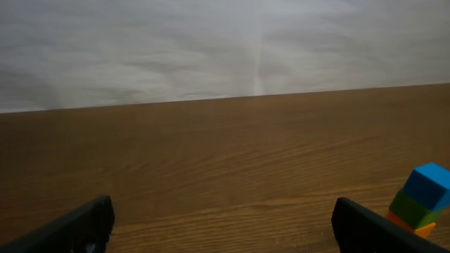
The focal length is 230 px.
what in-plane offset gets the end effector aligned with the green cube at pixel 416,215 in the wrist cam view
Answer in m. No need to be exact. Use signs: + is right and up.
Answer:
[+0.18, -0.09]
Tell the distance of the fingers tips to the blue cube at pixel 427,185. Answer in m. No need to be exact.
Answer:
0.21
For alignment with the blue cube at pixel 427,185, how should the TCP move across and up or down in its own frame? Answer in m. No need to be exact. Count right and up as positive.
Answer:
[+0.18, -0.06]
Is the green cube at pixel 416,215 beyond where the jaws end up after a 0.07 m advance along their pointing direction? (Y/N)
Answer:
Y
